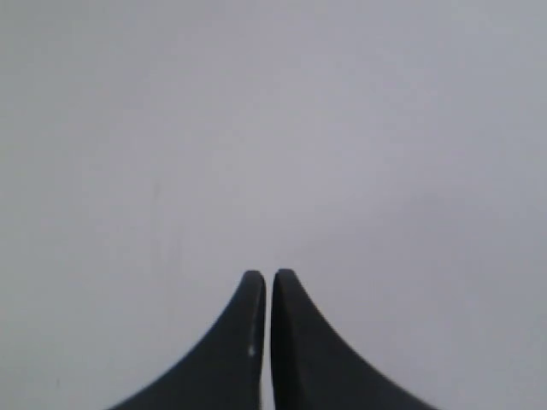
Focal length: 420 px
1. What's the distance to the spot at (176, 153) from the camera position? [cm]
About 36.0 cm
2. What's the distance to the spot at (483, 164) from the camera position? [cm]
About 33.5 cm
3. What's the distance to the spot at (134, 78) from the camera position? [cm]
About 38.6 cm
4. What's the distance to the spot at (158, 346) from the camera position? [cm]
About 31.7 cm
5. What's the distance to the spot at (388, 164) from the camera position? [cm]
About 34.2 cm
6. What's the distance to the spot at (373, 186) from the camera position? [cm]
About 33.6 cm
